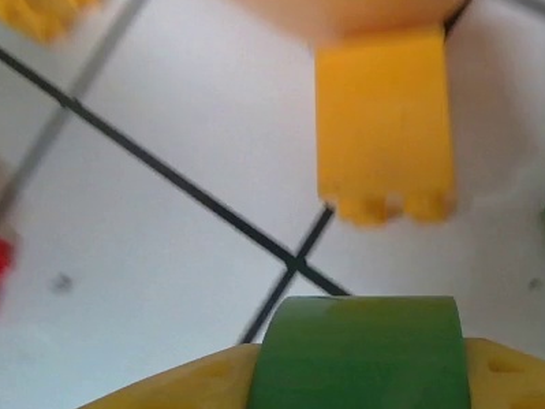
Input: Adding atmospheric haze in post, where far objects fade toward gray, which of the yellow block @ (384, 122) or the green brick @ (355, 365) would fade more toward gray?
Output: the yellow block
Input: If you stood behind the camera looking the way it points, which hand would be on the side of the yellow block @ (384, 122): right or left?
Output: right
